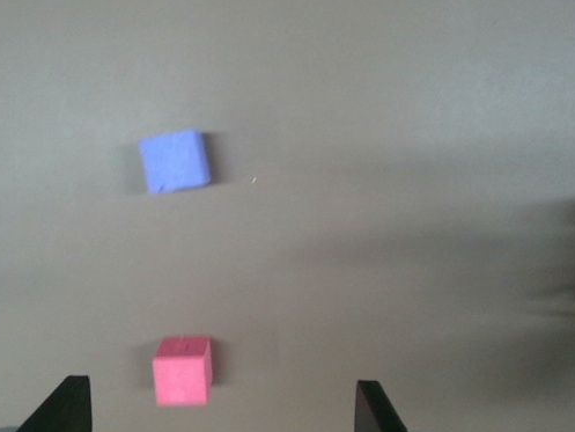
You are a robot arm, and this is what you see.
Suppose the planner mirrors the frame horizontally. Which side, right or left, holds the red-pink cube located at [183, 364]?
right

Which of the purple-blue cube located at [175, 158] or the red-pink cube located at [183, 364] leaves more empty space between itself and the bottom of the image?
the purple-blue cube

